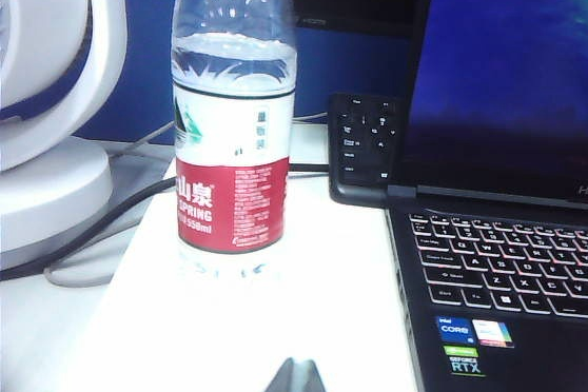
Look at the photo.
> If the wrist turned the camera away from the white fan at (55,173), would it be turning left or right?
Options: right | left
right
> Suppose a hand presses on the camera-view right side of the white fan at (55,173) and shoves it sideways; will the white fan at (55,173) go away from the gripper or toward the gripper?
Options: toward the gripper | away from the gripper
away from the gripper
